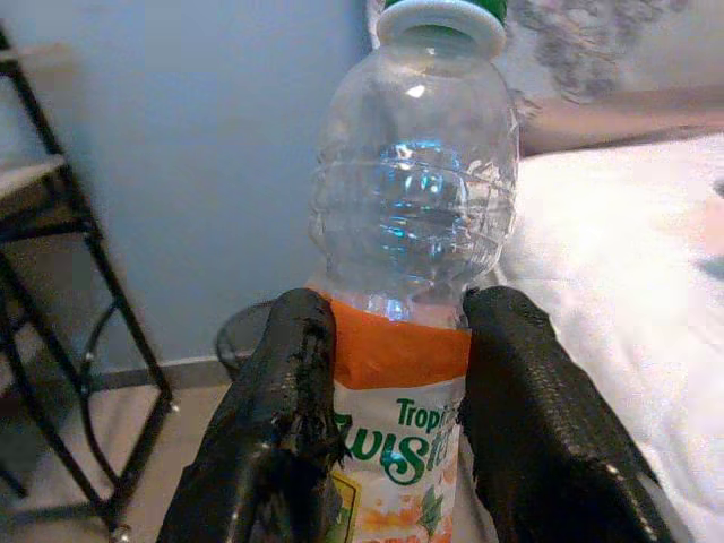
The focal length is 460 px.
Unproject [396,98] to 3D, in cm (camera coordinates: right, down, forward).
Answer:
(0.6, -3.2, 8.7)

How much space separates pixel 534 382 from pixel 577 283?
425 millimetres

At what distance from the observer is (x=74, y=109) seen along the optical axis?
88.2cm

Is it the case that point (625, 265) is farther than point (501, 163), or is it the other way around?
point (625, 265)

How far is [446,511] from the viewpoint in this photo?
96 millimetres

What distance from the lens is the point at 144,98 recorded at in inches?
34.46

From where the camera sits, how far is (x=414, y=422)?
0.088m

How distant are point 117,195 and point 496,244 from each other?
102.6 cm

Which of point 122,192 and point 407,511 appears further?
point 122,192

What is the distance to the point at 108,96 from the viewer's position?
873 mm

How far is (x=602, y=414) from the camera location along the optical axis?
6.2 centimetres

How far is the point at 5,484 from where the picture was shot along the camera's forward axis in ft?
3.014

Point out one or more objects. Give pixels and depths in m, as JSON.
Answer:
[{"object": "bottle", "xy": [414, 226], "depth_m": 0.086}]

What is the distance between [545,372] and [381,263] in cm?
3.5

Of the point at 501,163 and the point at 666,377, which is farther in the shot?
the point at 666,377

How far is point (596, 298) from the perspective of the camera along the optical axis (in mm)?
424

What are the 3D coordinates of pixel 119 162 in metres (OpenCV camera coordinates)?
(-0.499, -0.214, 0.924)

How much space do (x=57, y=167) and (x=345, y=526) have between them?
3.146 feet
